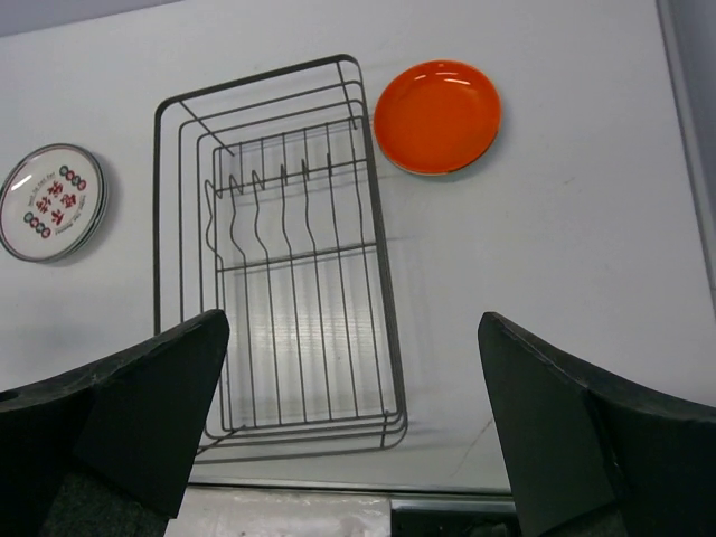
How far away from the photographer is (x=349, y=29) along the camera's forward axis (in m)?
0.60

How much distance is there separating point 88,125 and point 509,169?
61.9 cm

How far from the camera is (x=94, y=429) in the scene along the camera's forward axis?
0.08 metres

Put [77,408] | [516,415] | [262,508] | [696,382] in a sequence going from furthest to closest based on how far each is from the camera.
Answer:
[262,508] → [696,382] → [516,415] → [77,408]

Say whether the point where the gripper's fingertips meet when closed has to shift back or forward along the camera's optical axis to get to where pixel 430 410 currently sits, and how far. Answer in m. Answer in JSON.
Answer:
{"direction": "forward", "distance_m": 0.335}

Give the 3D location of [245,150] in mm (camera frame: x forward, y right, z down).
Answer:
(587, -167, -163)

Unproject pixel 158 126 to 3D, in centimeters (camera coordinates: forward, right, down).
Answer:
(50.4, -24.7, -16.9)

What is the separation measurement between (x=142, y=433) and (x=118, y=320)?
1.839 feet

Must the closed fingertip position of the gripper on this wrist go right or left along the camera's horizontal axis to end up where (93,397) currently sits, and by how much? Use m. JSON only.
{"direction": "left", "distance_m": 0.044}

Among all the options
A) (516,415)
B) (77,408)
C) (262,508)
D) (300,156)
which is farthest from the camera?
(300,156)

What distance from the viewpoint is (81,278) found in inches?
23.68

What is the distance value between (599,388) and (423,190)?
1.530 feet

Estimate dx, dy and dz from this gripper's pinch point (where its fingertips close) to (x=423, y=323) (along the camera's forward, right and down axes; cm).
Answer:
(35.3, 6.9, 4.2)

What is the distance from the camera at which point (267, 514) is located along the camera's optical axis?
0.49 m

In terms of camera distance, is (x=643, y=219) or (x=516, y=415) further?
(x=643, y=219)

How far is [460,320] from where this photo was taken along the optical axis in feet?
1.63

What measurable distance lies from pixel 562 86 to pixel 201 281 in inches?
20.15

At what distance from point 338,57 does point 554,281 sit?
0.35 m

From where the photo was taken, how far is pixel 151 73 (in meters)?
0.65

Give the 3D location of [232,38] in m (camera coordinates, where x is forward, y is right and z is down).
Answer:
(0.632, -0.201, -0.343)

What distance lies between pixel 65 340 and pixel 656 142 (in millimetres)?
788

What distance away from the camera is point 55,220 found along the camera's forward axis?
2.064 feet

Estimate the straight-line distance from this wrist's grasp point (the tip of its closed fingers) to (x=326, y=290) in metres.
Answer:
0.38

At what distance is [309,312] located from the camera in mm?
528

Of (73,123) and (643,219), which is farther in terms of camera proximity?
(73,123)

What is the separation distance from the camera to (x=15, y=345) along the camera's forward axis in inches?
23.73

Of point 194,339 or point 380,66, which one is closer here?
point 194,339
